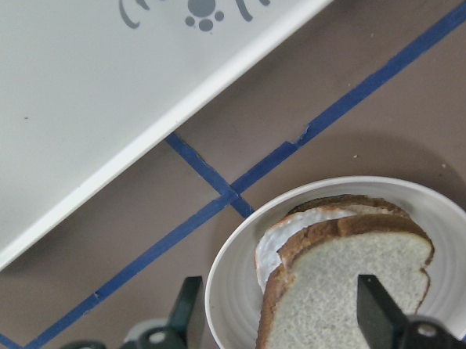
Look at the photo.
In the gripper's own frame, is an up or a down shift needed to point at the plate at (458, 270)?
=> down
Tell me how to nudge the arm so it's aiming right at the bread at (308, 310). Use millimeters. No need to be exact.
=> 24 to the right, 45 down
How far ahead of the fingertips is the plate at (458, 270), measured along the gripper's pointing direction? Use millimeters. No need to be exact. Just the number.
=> 100
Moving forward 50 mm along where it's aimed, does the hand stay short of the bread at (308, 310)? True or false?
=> true
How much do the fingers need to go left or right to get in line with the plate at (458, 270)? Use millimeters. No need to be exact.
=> 137 to the right
